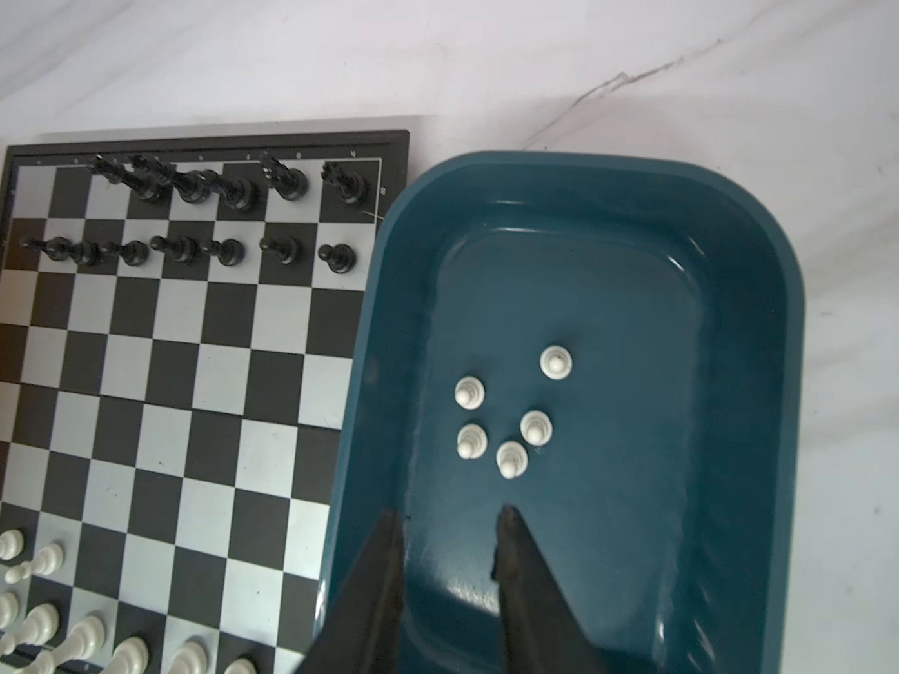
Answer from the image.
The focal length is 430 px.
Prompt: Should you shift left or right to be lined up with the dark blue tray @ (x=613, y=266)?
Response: That's right.

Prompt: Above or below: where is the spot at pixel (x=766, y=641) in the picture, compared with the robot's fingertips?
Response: The spot at pixel (x=766, y=641) appears below the robot's fingertips in the picture.

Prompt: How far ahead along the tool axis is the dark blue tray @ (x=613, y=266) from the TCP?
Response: The dark blue tray @ (x=613, y=266): 14.2 cm.

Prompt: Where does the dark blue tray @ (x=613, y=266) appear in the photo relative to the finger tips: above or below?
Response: In the photo, the dark blue tray @ (x=613, y=266) is above the finger tips.

